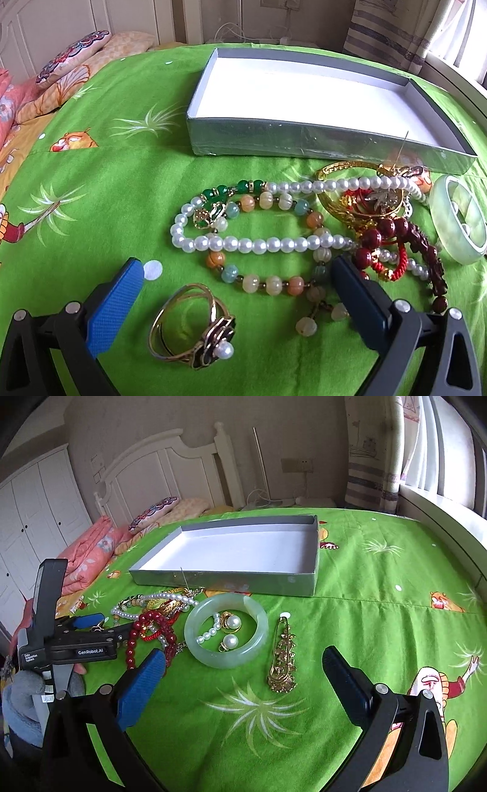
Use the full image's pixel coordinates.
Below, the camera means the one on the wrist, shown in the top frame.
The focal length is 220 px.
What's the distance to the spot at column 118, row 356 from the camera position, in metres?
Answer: 0.081 metres.
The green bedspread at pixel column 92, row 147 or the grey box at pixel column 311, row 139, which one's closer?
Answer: The grey box.
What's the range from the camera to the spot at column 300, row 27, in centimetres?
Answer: 79.1 centimetres.
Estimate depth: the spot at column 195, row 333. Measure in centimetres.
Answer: 9.4 centimetres.
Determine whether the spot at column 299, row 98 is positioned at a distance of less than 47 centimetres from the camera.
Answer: Yes.
